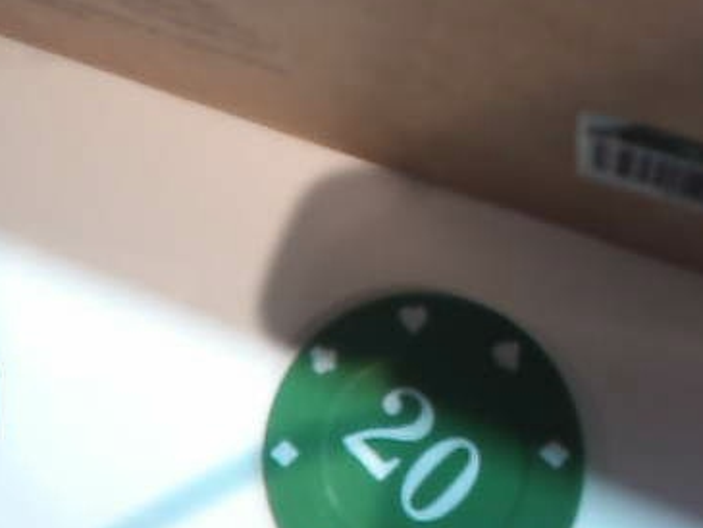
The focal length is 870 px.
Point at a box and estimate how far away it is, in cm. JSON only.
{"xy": [534, 54], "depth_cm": 6.2}
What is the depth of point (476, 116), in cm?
8.0
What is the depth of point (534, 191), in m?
0.097
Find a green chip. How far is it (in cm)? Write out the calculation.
Location: (422, 451)
Opposite edges: (264, 460), (582, 460)
Size in pixels = 582 - 264 = 318 px
Real size ≈ 3.8 cm
Depth = focal length × real size / size in pixels = 870 × 3.8 / 318 = 10.4 cm
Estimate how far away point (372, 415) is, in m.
0.107
